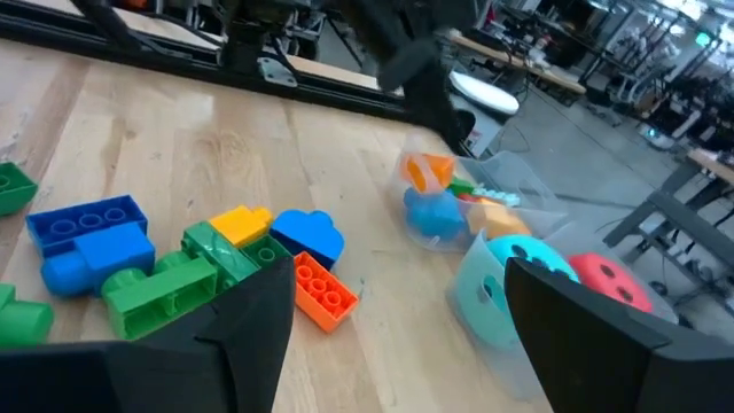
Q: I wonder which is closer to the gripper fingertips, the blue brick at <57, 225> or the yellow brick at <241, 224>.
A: The yellow brick.
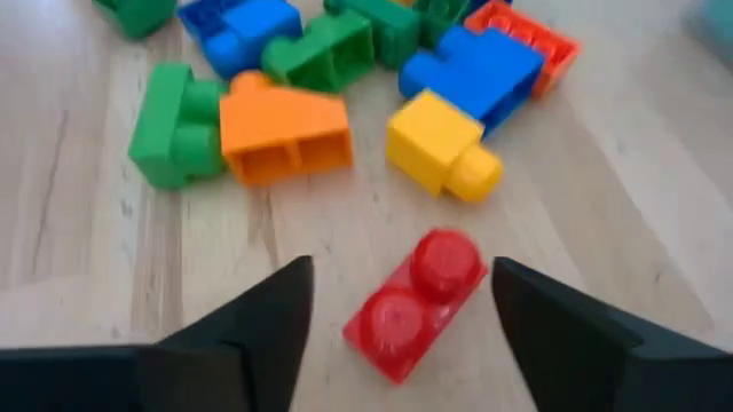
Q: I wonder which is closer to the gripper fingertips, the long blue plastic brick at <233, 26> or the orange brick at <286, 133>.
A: The orange brick.
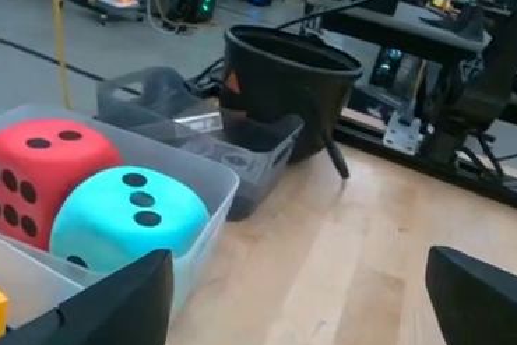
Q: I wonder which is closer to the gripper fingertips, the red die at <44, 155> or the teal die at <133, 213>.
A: The teal die.
